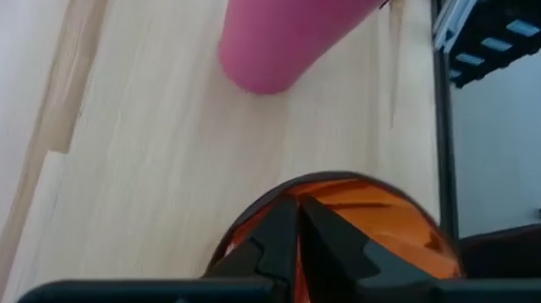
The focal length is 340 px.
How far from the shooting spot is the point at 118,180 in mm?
193

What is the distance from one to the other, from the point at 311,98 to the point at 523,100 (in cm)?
165.2

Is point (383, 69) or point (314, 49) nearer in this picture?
point (314, 49)

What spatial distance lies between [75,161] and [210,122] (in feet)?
0.264

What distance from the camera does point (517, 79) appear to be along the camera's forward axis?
1.508m

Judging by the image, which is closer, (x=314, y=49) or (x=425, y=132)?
(x=314, y=49)

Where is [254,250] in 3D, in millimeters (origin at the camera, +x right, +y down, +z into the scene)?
(-3, 20, 68)

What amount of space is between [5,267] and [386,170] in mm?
279

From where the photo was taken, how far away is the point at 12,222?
8.23 inches

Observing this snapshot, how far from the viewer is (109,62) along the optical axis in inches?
8.15

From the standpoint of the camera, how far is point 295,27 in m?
0.159

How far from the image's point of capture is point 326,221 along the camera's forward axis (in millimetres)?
84

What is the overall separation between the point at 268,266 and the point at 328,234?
2.0 centimetres

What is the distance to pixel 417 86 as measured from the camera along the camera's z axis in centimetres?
32.9

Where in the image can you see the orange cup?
[369, 209]

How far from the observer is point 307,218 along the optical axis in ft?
0.287

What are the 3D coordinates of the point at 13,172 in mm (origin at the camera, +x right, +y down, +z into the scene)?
(-166, 13, 216)

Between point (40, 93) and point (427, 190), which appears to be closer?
point (40, 93)
